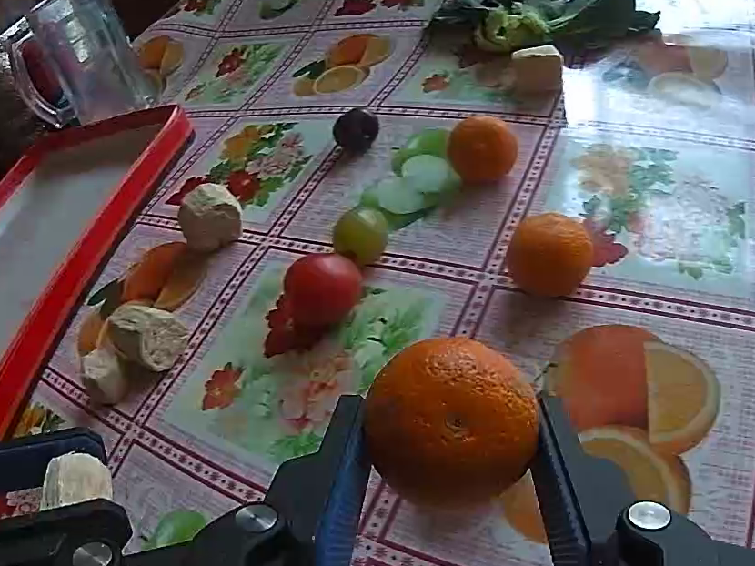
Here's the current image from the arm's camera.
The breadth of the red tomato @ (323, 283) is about thirty-three millimetres.
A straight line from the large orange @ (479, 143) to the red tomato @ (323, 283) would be one hundred five millimetres long.
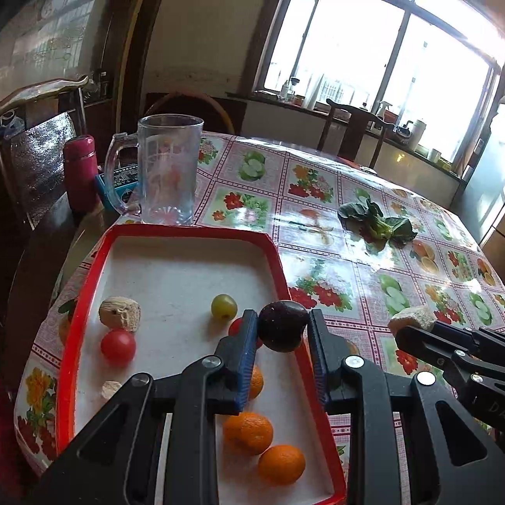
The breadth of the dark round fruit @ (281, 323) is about twenty-four millimetres.
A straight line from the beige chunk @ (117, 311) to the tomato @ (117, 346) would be thirty millimetres long.
